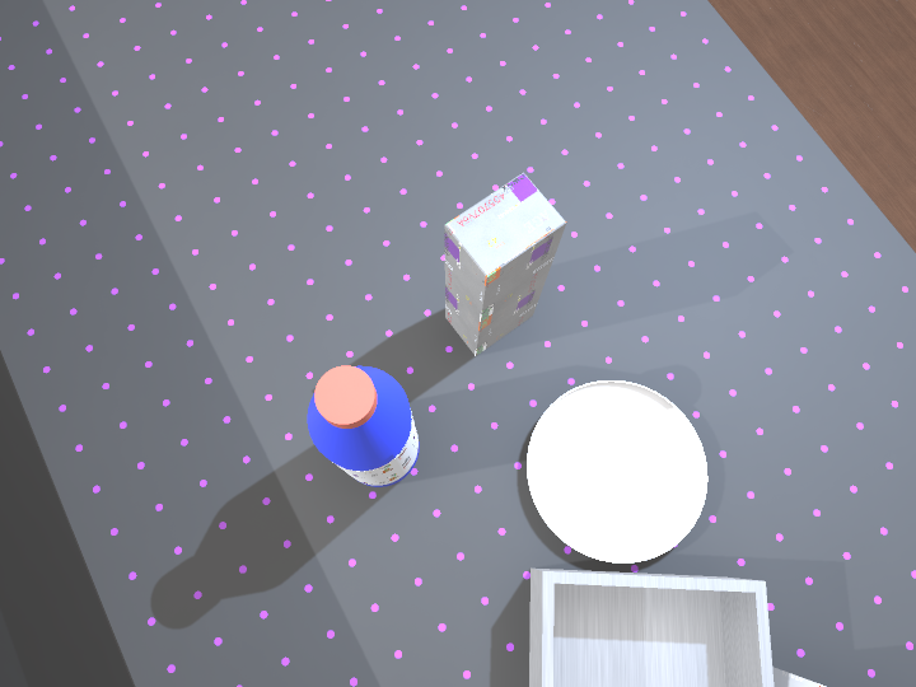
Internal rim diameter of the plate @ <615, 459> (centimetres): 13.0
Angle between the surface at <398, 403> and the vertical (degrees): 24
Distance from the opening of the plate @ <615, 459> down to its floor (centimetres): 1.1
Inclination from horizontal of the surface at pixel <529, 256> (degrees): 90
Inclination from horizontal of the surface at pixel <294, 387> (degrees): 0
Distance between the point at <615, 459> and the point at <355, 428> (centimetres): 23.7
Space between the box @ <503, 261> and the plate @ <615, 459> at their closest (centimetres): 6.6
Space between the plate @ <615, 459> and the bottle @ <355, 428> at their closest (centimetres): 8.0
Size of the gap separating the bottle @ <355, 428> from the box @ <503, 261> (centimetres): 7.2
